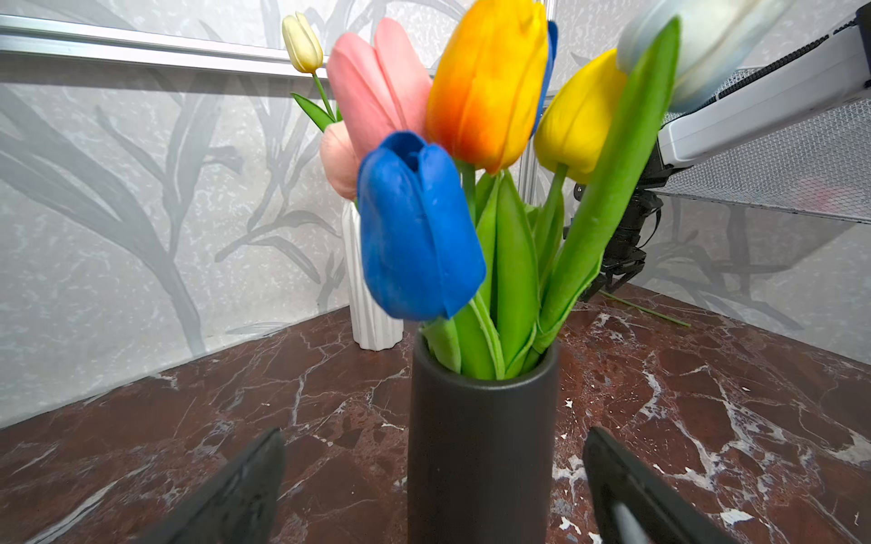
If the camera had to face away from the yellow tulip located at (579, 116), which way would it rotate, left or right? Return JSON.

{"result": "left"}

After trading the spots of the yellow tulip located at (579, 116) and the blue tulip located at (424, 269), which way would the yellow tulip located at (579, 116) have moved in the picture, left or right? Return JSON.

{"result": "left"}

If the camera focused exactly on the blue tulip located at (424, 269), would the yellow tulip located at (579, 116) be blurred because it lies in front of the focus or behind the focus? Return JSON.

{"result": "behind the focus"}

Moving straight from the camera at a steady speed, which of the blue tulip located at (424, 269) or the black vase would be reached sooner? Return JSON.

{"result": "the blue tulip"}

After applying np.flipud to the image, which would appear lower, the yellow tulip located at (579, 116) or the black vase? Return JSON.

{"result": "the yellow tulip"}

